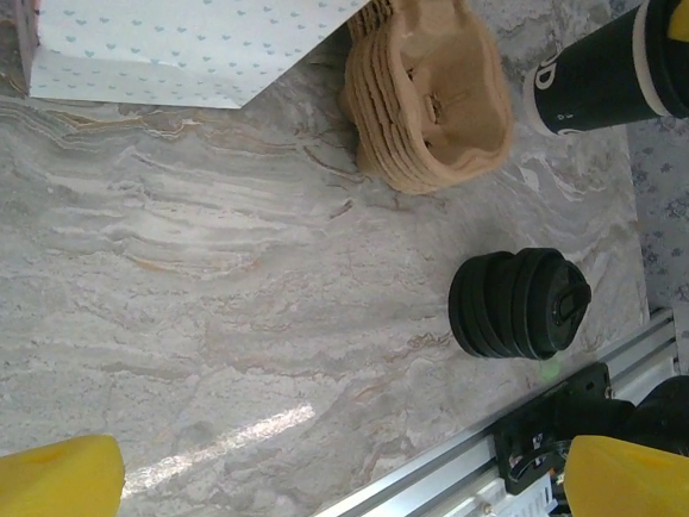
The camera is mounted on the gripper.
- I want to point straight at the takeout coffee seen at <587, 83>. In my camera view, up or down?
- up
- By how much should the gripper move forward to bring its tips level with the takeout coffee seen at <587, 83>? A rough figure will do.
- 31cm
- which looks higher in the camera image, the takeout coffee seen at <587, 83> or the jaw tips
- the takeout coffee seen at <587, 83>
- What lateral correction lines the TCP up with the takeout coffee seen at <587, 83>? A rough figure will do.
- right by 18cm
